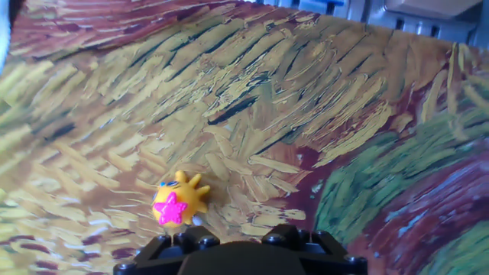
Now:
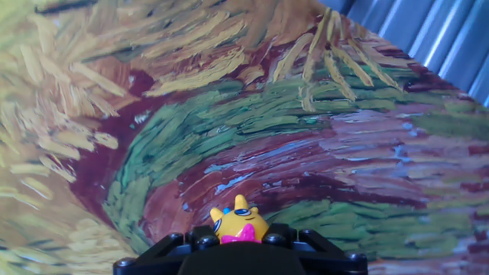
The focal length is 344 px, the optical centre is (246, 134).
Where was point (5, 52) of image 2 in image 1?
[194, 163]
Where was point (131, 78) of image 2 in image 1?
[299, 155]
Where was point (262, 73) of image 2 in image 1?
[411, 118]
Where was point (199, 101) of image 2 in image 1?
[362, 159]
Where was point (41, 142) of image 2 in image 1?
[244, 230]
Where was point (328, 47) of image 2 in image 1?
[464, 77]
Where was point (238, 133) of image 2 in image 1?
[404, 177]
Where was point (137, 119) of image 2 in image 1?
[314, 189]
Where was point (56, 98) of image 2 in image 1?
[244, 190]
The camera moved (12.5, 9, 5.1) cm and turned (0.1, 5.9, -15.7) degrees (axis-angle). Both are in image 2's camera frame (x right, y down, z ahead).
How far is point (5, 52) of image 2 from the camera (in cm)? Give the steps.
Same point in image 1: (194, 163)
Lens distortion: small
Corrected for the turn = (194, 163) rotated by (-0.1, -5.9, 15.7) degrees = (151, 144)
Parallax in x = 151 − 5 = 146 px
Pixels from centre = 151 − 246 = -95 px
Depth = (focal length × move right − pixels from centre × move ahead) / parallax = (344 × 12.5 − (-95) × 5.1) / 146 = (4300 − (-484.5)) / 146 = 4784.5 / 146 = 32.8 cm
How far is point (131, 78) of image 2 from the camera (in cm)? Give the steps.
Same point in image 1: (299, 155)
Lens distortion: small
Corrected for the turn = (299, 155) rotated by (-0.1, -5.9, 15.7) degrees = (256, 164)
Parallax in x = 256 − 131 = 125 px
Pixels from centre = 256 − 246 = 10 px
Depth = (focal length × move right − pixels from centre × move ahead) / parallax = (344 × 12.5 − 10 × 5.1) / 125 = (4300 − 51) / 125 = 4249 / 125 = 34.0 cm
